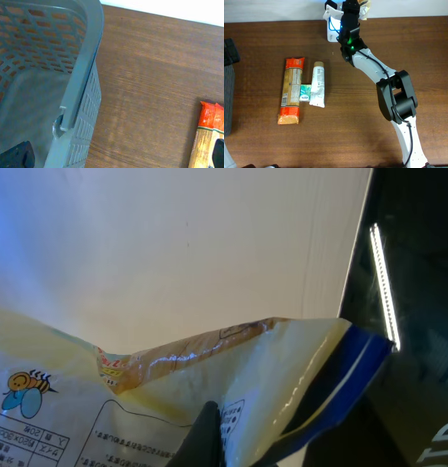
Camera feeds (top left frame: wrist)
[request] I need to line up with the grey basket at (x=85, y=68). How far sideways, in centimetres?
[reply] 3.8 cm left
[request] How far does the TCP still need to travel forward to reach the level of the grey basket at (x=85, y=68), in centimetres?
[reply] 9.6 cm
